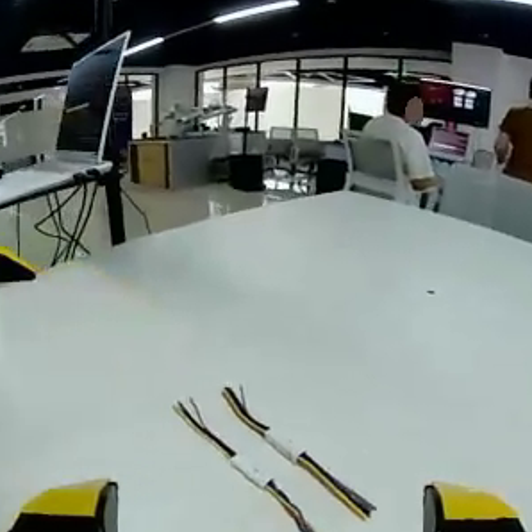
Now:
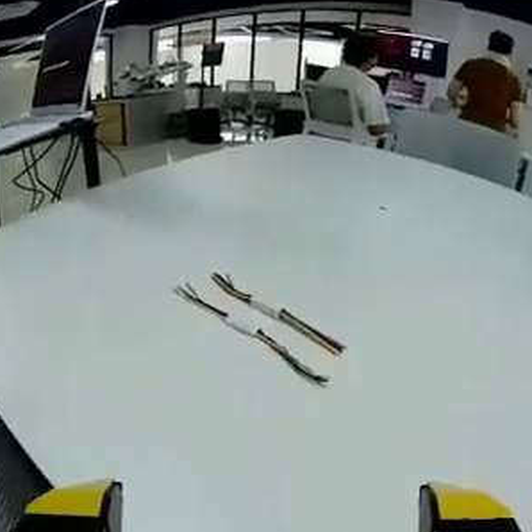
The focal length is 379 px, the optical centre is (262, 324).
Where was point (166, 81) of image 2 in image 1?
[211, 124]
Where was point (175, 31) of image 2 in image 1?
[221, 73]
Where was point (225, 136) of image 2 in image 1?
[268, 184]
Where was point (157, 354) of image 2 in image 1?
[143, 501]
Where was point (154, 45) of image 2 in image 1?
[199, 87]
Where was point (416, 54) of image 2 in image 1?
[459, 103]
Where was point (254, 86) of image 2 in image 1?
[298, 134]
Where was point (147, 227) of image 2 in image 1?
[158, 309]
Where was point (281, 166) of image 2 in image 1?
[318, 231]
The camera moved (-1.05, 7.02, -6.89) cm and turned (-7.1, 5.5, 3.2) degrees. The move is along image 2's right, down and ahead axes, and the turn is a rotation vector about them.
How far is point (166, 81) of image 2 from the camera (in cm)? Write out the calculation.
Same point in image 1: (211, 124)
Lens distortion: too large to triangulate
Estimated depth ≈ 471.6 cm
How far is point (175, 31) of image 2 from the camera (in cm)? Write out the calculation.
Same point in image 1: (221, 73)
Lens distortion: too large to triangulate
Estimated depth ≈ 524.4 cm
